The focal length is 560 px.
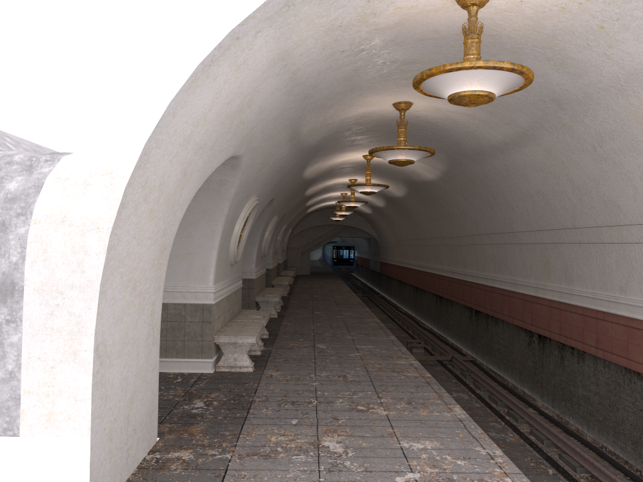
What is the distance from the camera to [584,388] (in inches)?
342

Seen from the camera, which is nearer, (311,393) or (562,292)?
(311,393)

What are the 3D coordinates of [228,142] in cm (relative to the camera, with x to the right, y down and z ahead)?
(-93, -98, 555)

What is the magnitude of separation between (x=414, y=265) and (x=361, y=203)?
5.55 metres

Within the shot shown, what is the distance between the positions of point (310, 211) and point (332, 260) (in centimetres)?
1981

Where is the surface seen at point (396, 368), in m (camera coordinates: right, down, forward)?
(1.13, 1.92, 8.42)

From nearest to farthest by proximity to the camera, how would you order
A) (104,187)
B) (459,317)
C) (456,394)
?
(104,187) < (456,394) < (459,317)

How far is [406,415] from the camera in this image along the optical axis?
606cm

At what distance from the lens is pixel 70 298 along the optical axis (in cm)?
518

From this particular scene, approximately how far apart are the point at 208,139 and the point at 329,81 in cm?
211

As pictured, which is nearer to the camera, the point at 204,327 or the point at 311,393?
the point at 311,393

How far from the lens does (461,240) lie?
49.4ft

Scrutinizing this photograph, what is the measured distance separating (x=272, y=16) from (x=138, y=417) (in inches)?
129

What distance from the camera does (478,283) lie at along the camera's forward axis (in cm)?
1389

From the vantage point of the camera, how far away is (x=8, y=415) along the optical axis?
5150 mm

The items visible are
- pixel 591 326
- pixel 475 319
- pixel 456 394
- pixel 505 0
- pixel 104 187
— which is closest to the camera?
pixel 505 0

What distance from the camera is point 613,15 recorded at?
465 centimetres

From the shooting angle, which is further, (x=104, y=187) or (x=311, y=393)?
(x=311, y=393)

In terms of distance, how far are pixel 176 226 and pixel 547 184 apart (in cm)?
606

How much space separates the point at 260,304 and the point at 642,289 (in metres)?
8.99

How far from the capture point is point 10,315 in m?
5.16

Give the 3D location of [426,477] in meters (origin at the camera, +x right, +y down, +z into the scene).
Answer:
(0.84, 1.88, 4.42)

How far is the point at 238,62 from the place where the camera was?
13.5ft
